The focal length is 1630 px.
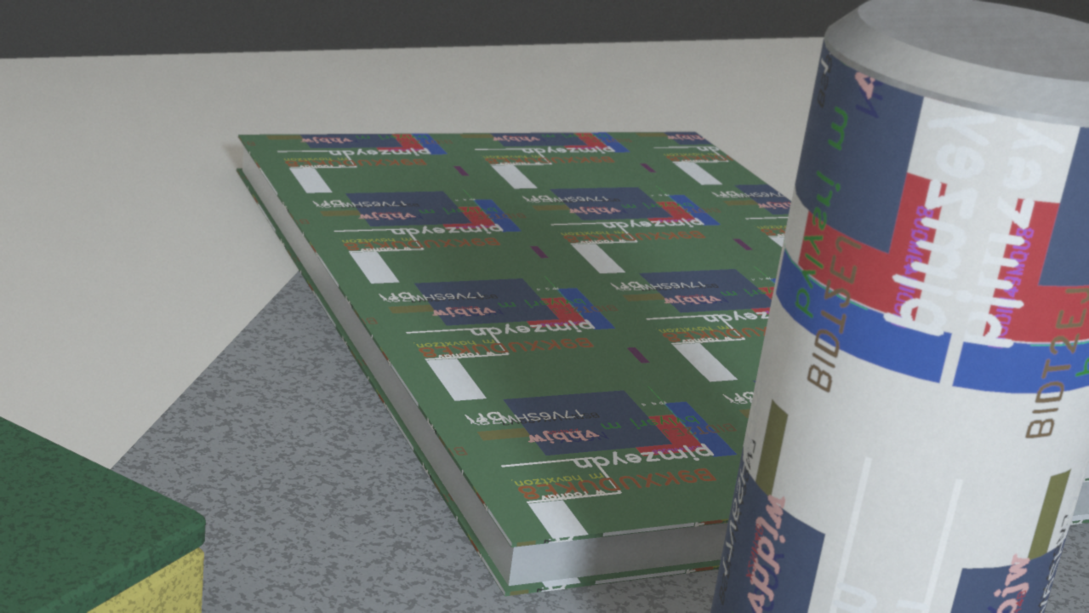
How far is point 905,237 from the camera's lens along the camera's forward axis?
22.6 cm

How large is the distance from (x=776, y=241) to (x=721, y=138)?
14.2 cm

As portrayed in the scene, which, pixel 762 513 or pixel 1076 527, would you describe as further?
pixel 1076 527

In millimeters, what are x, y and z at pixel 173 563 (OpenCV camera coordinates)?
(-65, 45, 286)

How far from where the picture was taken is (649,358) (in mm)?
409

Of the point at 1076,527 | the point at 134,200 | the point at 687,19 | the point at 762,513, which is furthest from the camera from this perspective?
the point at 687,19

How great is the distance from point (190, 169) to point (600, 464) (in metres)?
0.23

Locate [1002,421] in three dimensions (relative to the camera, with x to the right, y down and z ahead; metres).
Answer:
(0.065, 0.016, 0.232)

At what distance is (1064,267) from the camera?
0.22m

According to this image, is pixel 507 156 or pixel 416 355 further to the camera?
pixel 507 156

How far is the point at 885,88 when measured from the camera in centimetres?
22.3

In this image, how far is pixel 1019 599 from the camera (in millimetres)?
250

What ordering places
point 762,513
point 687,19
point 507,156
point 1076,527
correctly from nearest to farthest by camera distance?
point 762,513 < point 1076,527 < point 507,156 < point 687,19

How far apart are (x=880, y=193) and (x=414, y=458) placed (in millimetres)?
173

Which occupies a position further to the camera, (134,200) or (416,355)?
(134,200)

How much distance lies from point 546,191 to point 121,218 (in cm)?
13.0

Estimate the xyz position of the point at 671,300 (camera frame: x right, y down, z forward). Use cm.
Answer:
(3.5, -0.2, 44.5)

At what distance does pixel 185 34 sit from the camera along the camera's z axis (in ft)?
2.44

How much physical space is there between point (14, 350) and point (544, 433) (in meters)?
0.14

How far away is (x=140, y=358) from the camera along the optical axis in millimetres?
403

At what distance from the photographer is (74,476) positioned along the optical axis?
0.29m

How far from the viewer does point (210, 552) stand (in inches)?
12.94
